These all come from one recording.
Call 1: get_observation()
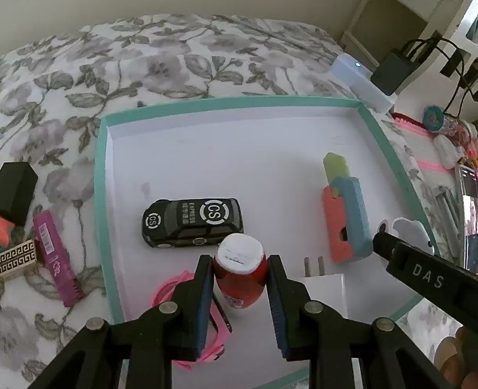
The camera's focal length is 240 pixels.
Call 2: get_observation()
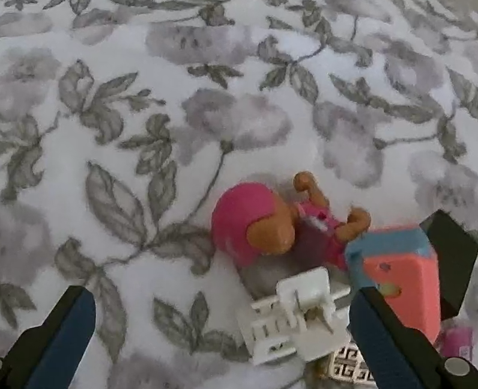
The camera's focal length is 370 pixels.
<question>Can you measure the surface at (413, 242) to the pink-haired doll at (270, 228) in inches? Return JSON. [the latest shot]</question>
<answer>{"estimate_in": 2.5}</answer>
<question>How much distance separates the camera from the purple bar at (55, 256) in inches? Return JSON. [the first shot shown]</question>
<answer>{"estimate_in": 5.5}</answer>
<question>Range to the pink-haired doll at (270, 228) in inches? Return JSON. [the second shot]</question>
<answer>{"estimate_in": 6.5}</answer>
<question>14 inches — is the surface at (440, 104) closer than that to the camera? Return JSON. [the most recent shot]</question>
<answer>{"estimate": true}</answer>
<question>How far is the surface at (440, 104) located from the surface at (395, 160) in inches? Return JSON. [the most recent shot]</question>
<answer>{"estimate_in": 3.2}</answer>
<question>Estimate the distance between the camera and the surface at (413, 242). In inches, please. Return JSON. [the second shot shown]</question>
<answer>{"estimate_in": 5.7}</answer>
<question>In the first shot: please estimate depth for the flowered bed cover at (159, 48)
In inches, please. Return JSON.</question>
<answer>{"estimate_in": 11.0}</answer>
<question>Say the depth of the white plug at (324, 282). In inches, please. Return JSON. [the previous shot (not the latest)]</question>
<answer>{"estimate_in": 6.0}</answer>
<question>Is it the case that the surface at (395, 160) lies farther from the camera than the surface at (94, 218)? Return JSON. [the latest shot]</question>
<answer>{"estimate": true}</answer>
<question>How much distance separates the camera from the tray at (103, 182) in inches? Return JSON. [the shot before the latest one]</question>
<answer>{"estimate_in": 6.3}</answer>
